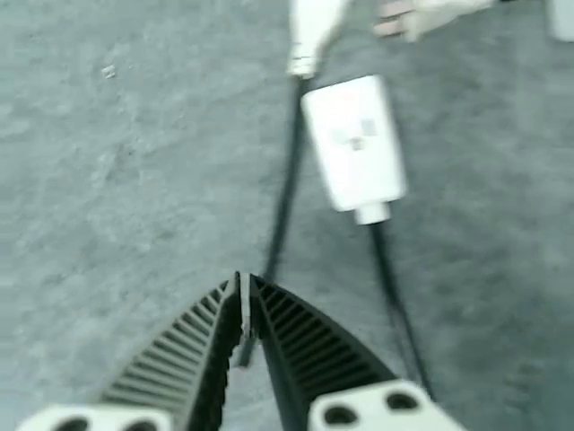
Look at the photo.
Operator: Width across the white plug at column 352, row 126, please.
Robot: around 3.1 cm
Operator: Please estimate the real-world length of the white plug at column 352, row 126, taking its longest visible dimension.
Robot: around 5.6 cm
